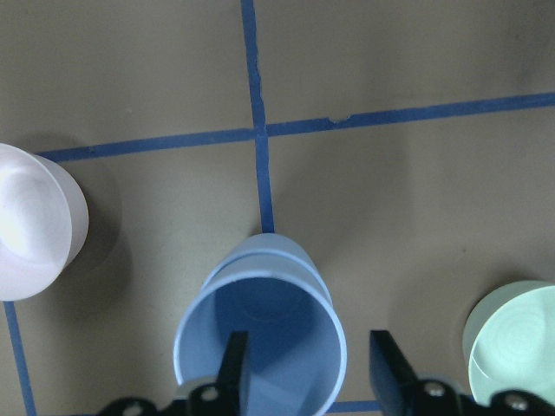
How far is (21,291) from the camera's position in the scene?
0.31m

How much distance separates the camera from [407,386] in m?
0.12

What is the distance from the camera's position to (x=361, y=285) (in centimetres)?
32.7

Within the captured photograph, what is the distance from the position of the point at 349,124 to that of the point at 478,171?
104mm

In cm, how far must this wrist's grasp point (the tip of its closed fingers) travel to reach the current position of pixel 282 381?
7.7

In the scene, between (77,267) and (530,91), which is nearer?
(530,91)

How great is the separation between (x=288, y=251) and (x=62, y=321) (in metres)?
0.23

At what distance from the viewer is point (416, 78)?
0.30 m

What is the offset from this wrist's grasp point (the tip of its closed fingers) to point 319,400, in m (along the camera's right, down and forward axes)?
(0.008, 0.037, 0.037)

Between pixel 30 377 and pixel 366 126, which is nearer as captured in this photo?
pixel 366 126

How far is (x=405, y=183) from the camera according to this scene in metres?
0.31

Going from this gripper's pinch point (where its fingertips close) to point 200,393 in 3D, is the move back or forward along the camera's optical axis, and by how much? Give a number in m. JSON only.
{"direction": "back", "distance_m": 0.050}

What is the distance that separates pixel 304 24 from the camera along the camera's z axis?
0.986 feet

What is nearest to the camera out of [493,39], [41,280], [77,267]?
[493,39]

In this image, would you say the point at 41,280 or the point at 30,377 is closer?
the point at 41,280

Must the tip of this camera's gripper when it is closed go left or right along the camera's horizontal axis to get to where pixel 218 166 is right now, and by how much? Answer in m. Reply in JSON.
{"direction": "left", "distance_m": 0.060}

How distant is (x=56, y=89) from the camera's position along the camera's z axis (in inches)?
12.65

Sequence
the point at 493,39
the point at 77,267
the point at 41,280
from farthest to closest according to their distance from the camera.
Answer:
the point at 77,267
the point at 41,280
the point at 493,39

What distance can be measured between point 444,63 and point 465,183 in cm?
9.1

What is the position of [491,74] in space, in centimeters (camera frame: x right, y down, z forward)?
(15.6, -9.8, 29.6)

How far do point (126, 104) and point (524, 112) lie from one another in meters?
0.30

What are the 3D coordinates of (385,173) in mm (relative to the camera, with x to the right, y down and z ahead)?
(82, -27, 313)

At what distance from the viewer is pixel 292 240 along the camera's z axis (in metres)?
0.33

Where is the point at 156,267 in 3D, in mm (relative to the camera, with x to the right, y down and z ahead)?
(-103, 50, 338)

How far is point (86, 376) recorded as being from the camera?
35.9 cm

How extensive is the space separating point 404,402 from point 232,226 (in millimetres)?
230

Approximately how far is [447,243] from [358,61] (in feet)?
0.52
